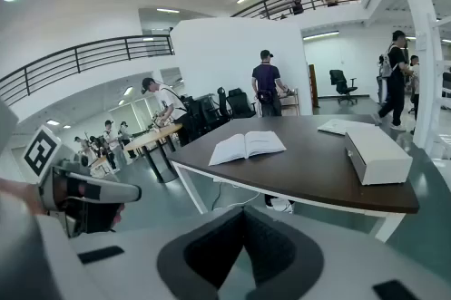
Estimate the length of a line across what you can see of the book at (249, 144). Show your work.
Physical size ≈ 36.9 cm
Endpoints: (213, 152), (278, 139)
Size in pixels = √((278 − 213)² + (152 − 139)²) = 66 px
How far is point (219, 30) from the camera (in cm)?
297.5
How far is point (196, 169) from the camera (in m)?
0.681
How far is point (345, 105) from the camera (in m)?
3.663
